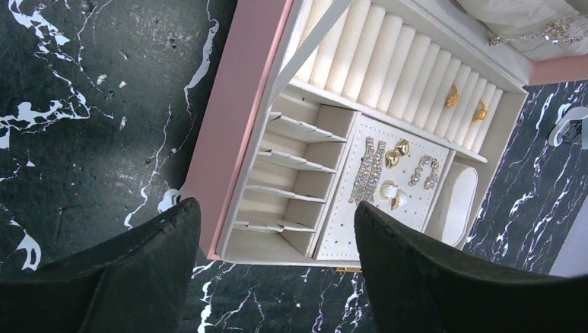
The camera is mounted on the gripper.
The spot at pixel (x=564, y=99) sits 0.48m from the camera.
The 3D distance between the spot at pixel (x=252, y=109) and the spot at pixel (x=405, y=154) comes to 0.12m.
The spot at pixel (x=455, y=115) appears at a camera distance of 0.26m.
The camera is separated from the spot at pixel (x=251, y=59) by 0.18m.
From the spot at pixel (x=251, y=59) to the spot at pixel (x=532, y=78) it is 0.24m.
The depth at the spot at pixel (x=532, y=78) is 0.27m.
